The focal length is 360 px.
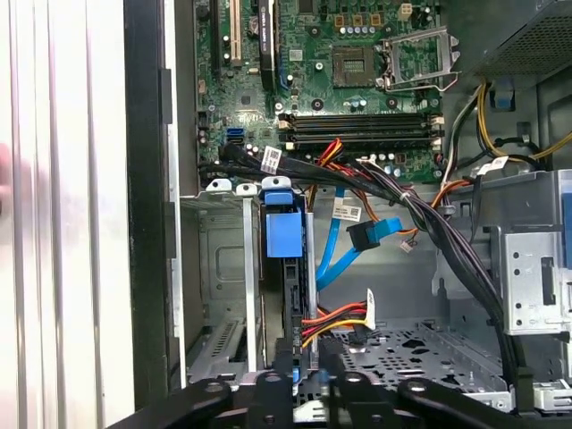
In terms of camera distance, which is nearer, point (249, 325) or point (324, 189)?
point (249, 325)

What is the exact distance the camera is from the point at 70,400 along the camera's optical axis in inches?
14.39

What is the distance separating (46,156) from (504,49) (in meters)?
0.439

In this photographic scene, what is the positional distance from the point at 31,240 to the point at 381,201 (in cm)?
36.6

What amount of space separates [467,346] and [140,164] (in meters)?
0.297

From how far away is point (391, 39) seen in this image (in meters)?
0.348

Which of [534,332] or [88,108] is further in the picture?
[88,108]

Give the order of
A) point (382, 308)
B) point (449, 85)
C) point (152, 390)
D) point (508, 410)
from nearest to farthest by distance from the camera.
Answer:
point (152, 390), point (508, 410), point (449, 85), point (382, 308)

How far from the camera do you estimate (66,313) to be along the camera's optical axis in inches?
14.45

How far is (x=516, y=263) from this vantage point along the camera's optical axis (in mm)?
209

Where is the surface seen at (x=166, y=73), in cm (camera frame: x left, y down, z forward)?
(6.7, -8.2, 20.1)

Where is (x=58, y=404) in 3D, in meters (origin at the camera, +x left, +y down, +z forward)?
(0.233, 0.193, 0.363)

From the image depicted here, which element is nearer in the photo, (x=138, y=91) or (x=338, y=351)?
(x=338, y=351)

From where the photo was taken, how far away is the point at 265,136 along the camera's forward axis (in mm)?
352

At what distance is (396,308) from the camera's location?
0.369 m

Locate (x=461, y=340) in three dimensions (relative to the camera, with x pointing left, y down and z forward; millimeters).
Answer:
(-161, 110, 318)

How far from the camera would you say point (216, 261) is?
363 millimetres

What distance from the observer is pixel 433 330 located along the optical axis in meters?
0.352

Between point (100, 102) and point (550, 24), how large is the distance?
1.308ft

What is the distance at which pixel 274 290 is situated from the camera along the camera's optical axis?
0.710 ft

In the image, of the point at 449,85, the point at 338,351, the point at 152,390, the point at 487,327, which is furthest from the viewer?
the point at 449,85

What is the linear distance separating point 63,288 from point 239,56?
0.297 meters

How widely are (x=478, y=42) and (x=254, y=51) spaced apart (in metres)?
0.204
